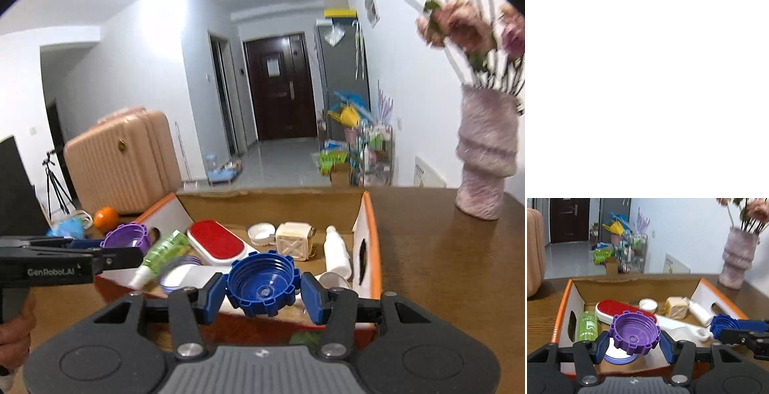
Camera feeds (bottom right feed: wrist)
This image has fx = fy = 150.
Measured from the camera, the purple cap at (634,334) is 16 cm away.
The range from the camera to the surface at (643,339) is 15 cm.
Of the surface at (670,223) and the pale ribbed vase at (739,258), nearest the camera position is the pale ribbed vase at (739,258).
The image puts the white bottle at (700,313) at a depth of 33 cm.
The direct distance between the surface at (544,287) and the cream square case at (677,307) works out to 37 cm.
